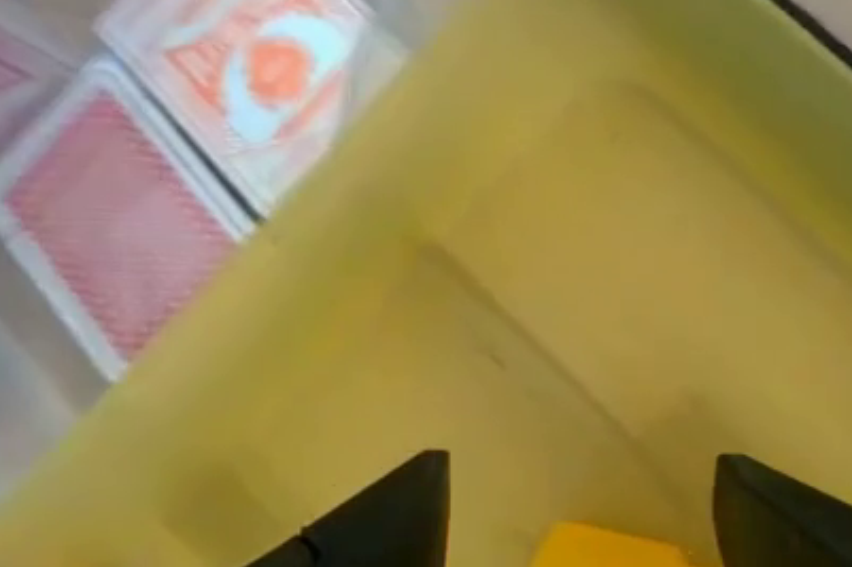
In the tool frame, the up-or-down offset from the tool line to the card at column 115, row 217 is 2.3 cm up.
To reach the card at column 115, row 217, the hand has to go left.
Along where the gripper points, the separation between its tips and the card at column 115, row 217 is 11.9 cm.
